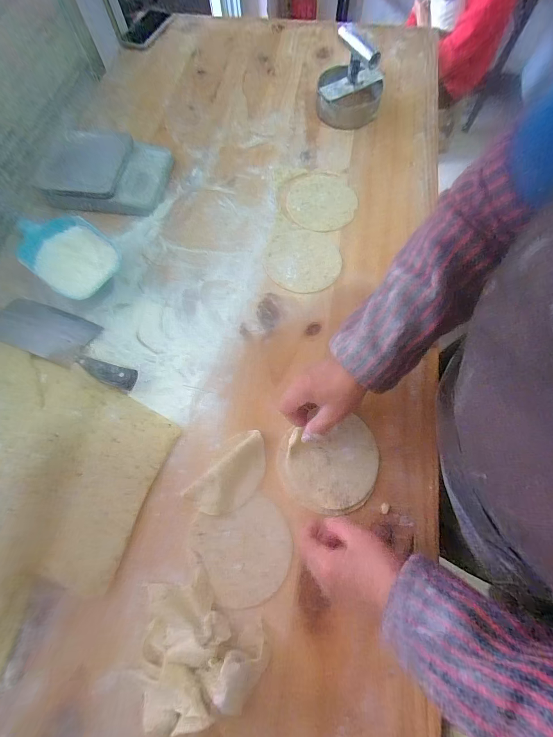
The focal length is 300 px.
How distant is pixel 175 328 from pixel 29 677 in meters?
0.47

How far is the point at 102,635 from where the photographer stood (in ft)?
1.18

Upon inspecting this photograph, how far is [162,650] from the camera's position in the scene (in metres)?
0.34

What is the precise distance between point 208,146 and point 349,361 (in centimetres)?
58.1

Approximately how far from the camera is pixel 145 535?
0.40m

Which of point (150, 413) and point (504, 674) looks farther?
point (150, 413)

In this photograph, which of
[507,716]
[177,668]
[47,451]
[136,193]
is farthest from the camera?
[136,193]

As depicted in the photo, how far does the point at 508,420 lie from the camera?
0.20 m

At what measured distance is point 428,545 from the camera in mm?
380

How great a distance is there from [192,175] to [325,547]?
0.68 meters

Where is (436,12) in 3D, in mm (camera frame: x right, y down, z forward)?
(627, -1392, 1182)

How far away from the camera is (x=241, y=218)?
56.1 centimetres

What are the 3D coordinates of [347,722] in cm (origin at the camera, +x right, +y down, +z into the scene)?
(7.7, 38.7, 33.1)

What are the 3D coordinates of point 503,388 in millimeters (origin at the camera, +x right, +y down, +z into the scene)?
(157, 14, 209)

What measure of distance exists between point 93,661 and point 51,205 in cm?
71.8

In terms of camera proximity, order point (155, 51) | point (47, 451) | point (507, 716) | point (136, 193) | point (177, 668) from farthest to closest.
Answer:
point (155, 51)
point (136, 193)
point (47, 451)
point (177, 668)
point (507, 716)

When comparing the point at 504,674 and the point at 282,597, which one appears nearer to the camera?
the point at 504,674

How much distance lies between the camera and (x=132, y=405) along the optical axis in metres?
0.45

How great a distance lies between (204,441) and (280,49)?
93.1 centimetres

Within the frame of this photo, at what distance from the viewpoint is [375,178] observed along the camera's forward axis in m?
0.59

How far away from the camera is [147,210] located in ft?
1.88

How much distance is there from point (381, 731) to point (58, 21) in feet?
4.43
